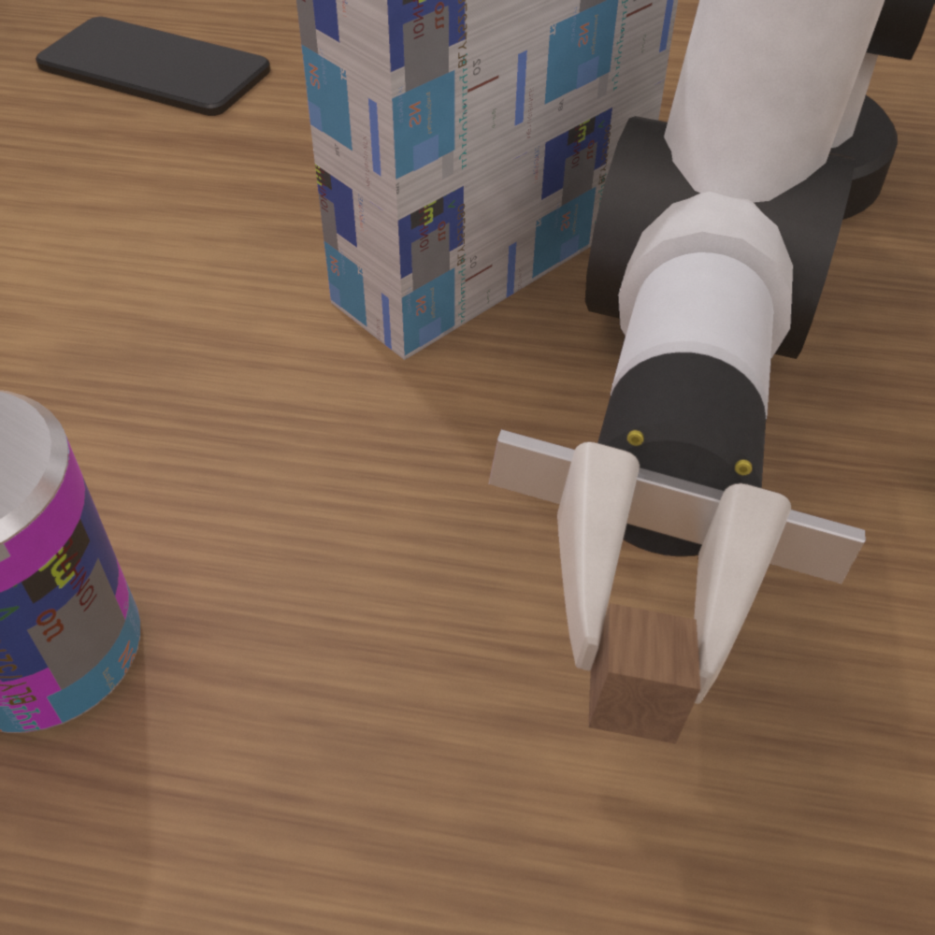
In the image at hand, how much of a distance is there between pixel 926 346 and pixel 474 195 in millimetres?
241

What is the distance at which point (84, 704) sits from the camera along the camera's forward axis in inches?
14.96

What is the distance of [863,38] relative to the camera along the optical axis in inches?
16.05

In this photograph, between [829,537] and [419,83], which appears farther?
[419,83]

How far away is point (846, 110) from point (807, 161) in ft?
0.532

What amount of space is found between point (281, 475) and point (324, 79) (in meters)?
0.170

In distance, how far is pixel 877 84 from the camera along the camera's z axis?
2.276 ft

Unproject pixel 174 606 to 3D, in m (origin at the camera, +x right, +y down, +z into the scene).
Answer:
(-0.118, 0.056, 0.419)

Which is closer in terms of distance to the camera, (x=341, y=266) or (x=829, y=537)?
(x=829, y=537)

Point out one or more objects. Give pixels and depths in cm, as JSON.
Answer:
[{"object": "phone", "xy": [154, 64], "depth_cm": 68.5}]

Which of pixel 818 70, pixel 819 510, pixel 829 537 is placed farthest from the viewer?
pixel 819 510

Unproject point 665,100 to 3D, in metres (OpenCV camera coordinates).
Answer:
(0.129, -0.239, 0.678)

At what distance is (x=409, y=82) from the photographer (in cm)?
41.0

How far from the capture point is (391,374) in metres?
0.508

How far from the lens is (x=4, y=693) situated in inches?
14.02

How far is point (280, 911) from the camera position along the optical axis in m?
0.342

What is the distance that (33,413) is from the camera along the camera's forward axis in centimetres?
33.6

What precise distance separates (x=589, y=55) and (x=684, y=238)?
0.401ft
